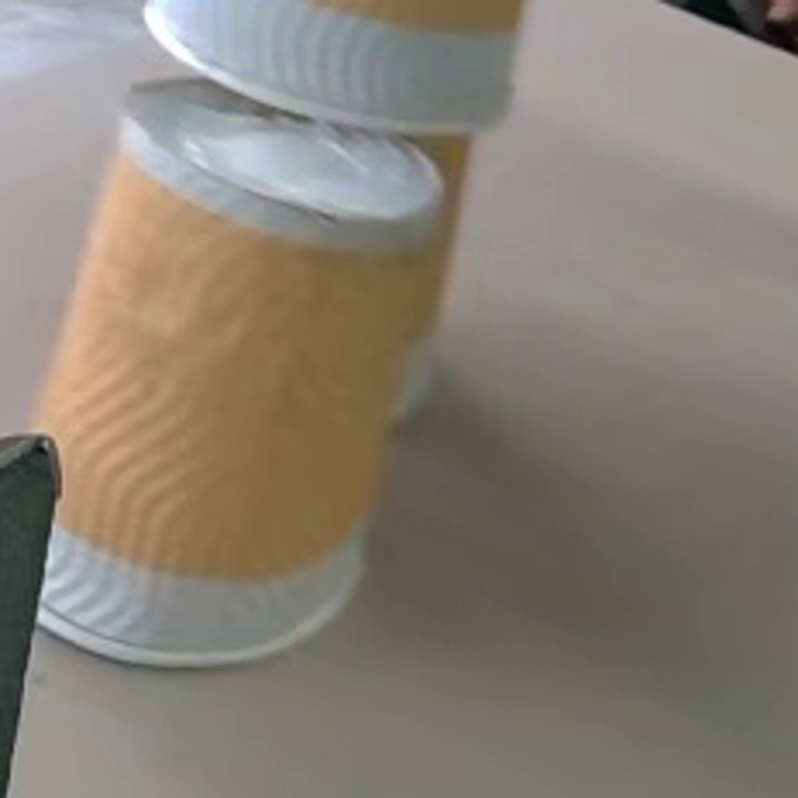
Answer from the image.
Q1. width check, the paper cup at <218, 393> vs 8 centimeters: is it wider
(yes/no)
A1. No

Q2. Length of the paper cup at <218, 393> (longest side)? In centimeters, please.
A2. 9.5 centimeters, roughly.

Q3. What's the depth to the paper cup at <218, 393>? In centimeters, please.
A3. 22.0 centimeters.

